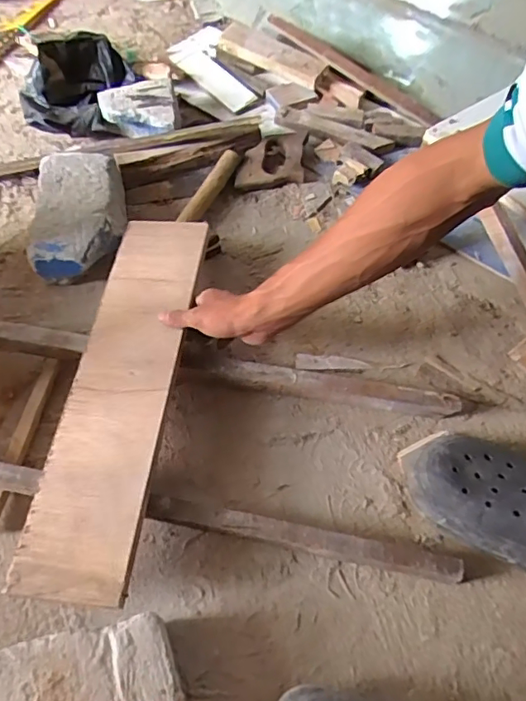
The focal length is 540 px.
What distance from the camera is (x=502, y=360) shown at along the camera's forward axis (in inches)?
28.90

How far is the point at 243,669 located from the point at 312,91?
0.93 m

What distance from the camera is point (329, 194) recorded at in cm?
88.2

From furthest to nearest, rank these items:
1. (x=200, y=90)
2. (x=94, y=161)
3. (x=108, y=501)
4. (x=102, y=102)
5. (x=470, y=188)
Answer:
(x=200, y=90)
(x=102, y=102)
(x=94, y=161)
(x=108, y=501)
(x=470, y=188)

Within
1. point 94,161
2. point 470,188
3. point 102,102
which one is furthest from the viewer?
point 102,102

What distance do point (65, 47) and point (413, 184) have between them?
0.75 meters

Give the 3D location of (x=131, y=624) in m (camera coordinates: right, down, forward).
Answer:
(-0.119, 0.249, 0.493)

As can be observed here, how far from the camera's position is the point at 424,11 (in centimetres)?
98.6

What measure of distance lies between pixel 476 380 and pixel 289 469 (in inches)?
10.99

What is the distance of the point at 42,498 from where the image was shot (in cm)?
55.4

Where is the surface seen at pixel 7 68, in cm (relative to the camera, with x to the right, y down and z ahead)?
(-49.1, -54.3, 104.3)

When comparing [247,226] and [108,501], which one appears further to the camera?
[247,226]

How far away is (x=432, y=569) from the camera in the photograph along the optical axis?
561mm

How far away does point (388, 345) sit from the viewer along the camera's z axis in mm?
743

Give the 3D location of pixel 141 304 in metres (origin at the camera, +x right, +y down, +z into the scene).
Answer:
(-0.152, -0.057, 0.677)

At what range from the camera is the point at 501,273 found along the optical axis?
0.82 metres

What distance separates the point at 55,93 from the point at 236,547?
0.88 m

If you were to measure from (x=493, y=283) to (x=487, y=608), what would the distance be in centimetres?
45.6

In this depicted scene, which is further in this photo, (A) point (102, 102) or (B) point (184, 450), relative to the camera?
(A) point (102, 102)

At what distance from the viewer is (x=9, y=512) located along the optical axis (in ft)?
2.01

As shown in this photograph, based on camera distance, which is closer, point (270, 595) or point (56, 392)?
point (270, 595)

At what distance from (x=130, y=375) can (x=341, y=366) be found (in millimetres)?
274

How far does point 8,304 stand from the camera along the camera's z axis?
75.9 centimetres
